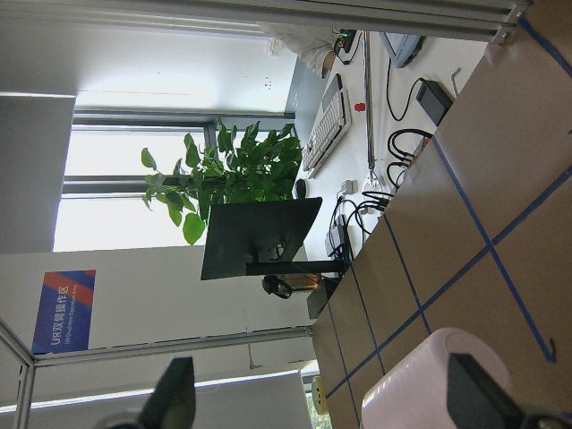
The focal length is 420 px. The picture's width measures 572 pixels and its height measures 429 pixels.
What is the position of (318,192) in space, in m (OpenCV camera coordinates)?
(0.126, -0.087, 1.621)

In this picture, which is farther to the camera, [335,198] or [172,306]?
[172,306]

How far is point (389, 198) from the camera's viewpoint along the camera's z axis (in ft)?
3.324

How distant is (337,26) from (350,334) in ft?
2.896

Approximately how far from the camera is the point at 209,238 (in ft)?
4.000

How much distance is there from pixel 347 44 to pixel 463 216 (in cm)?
79.2

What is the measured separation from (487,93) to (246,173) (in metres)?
2.738

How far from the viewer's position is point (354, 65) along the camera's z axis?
124.5 centimetres

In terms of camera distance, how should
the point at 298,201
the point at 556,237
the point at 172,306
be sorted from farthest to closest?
the point at 172,306, the point at 298,201, the point at 556,237

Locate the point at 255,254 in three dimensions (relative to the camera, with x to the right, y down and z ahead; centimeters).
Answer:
(-9.9, 13.1, 135.4)

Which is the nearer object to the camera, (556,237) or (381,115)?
(556,237)

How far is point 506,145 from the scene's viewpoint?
60.2 cm

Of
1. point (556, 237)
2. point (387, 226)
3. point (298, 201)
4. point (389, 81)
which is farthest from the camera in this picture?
point (298, 201)

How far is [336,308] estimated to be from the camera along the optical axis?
1.273m

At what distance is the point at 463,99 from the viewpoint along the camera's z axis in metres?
0.686

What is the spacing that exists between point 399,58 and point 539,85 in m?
0.464

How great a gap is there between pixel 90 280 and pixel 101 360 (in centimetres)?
141.1

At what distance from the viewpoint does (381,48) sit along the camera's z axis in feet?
3.585

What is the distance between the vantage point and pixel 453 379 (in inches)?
5.55

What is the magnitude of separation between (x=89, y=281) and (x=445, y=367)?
2.780 meters

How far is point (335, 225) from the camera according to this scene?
4.637 ft

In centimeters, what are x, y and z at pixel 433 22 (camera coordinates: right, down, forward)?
(19.3, -25.1, 54.3)

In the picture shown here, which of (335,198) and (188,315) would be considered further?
(188,315)
